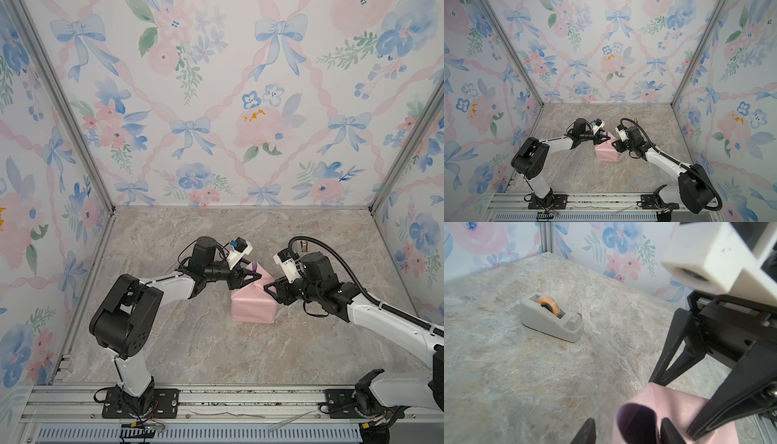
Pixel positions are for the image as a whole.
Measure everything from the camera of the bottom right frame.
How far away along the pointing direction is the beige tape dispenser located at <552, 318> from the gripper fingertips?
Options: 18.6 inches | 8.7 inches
8.7 inches
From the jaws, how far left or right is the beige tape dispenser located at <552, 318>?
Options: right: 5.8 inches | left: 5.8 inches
left: 5.8 inches
